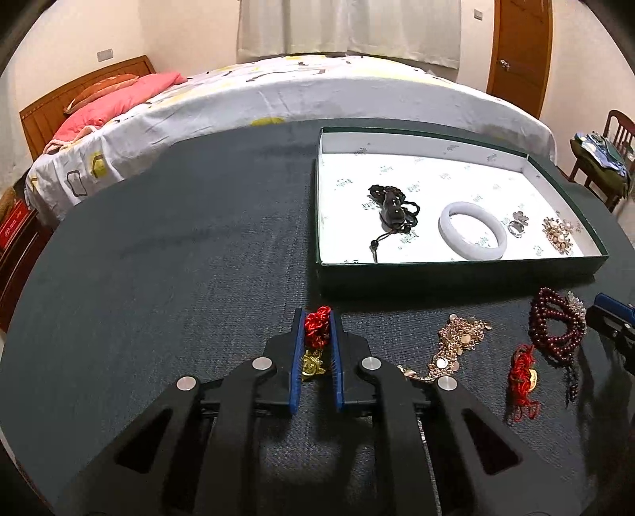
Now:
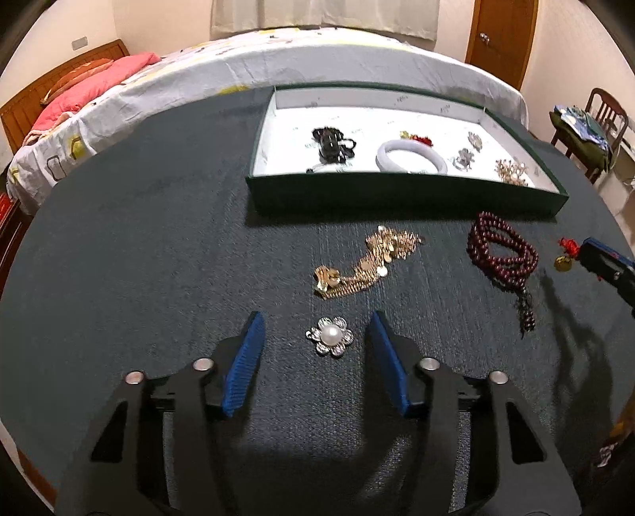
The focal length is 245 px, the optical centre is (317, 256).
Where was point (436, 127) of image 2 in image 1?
[485, 180]
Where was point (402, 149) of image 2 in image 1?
[462, 213]
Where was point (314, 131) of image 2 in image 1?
[372, 188]
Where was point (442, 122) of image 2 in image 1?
[489, 174]
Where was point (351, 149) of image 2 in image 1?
[414, 215]
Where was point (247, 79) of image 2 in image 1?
[281, 111]
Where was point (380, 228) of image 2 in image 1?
[452, 318]
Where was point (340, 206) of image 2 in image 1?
[413, 292]
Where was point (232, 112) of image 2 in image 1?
[272, 152]
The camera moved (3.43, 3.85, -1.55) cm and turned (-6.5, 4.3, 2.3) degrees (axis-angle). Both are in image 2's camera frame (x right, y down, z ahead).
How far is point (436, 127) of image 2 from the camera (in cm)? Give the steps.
In image 1: (485, 180)
Lens distortion: too large to triangulate
Depth by eye ≈ 26.4 cm
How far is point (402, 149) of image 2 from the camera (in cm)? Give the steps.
In image 1: (462, 213)
Lens distortion: too large to triangulate
Depth by eye ≈ 22.3 cm
